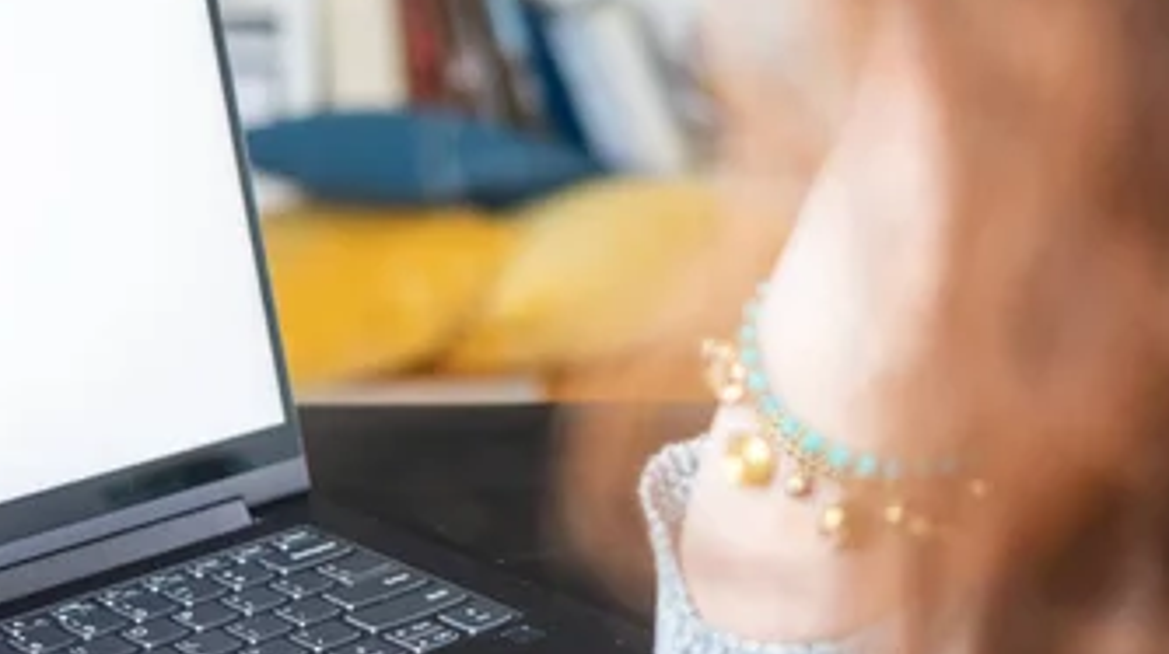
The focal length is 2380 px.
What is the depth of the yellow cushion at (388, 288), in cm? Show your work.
Edge pixels: (265, 244), (510, 244)
Actual span ≈ 25.2 cm
Span in pixels = 510 − 265 = 245 px
Distance from the camera = focal length × actual span / span in pixels = 2380 × 25.2 / 245 = 244.8 cm
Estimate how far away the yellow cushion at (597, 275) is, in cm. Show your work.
Edge pixels: (446, 367), (711, 187)
Actual span ≈ 32.4 cm
Span in pixels = √((711 − 446)² + (367 − 187)²) = 320 px
Distance from the camera = focal length × actual span / span in pixels = 2380 × 32.4 / 320 = 241.0 cm
